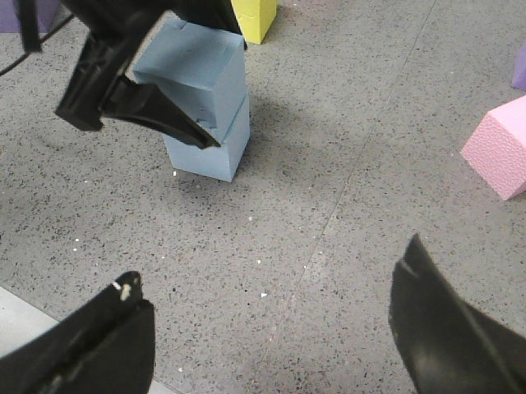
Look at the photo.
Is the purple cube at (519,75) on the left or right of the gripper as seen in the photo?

Right.

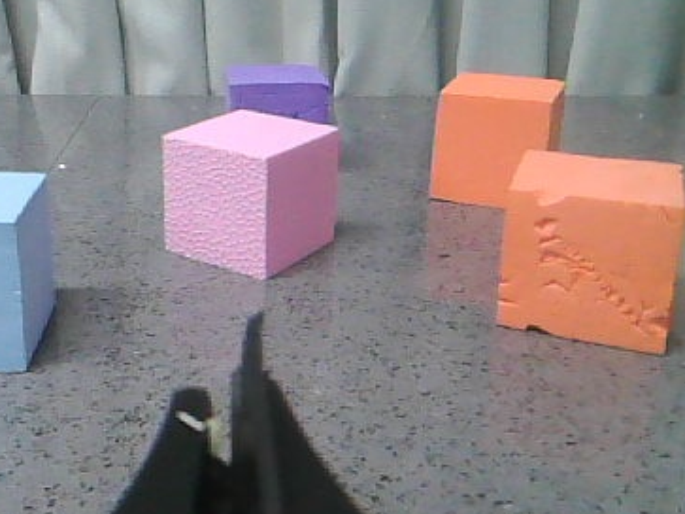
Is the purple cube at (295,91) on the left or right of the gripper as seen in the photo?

Right.

